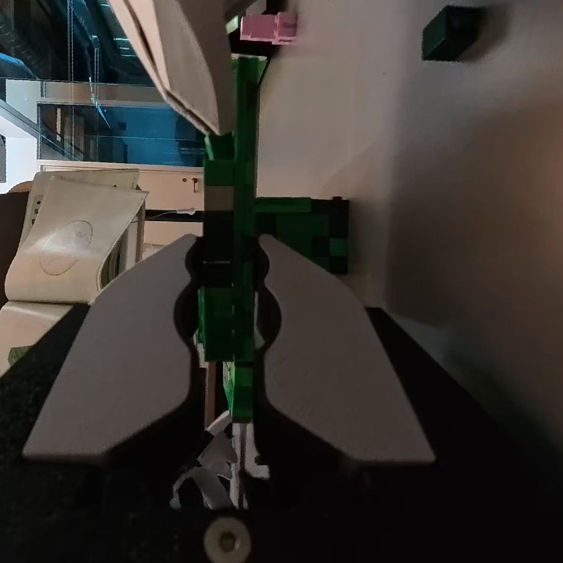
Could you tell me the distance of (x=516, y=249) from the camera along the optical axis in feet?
0.29

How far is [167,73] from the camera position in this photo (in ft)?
0.34

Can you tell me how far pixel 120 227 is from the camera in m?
0.47

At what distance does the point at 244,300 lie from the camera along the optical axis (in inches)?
5.03

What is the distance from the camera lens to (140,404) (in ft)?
0.23

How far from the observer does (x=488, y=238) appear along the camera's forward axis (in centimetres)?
9.5

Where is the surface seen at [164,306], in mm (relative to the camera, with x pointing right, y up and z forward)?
(-29, -6, 92)

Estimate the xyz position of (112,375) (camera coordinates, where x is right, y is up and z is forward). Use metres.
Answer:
(-0.033, -0.018, 0.073)

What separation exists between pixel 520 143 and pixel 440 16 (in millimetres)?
38

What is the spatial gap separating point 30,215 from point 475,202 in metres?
0.59

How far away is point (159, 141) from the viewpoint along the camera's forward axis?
3788 millimetres

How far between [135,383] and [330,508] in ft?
0.13

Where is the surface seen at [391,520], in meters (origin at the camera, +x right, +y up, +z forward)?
(0.014, -0.033, 0.058)

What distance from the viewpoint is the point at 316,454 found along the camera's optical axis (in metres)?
0.07

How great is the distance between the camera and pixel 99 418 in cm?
6.5

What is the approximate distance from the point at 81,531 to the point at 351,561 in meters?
0.03
